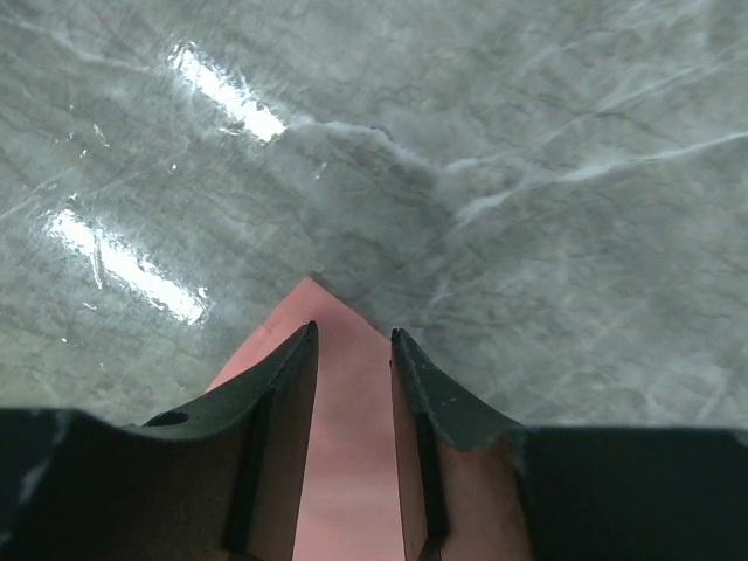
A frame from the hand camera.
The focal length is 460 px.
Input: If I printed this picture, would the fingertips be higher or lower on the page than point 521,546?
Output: In the picture, the fingertips appear higher than point 521,546.
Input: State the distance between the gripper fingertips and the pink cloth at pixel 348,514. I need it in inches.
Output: The gap is 3.3 in.
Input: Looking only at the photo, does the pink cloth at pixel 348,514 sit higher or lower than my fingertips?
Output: In the photo, the pink cloth at pixel 348,514 appears lower than the fingertips.
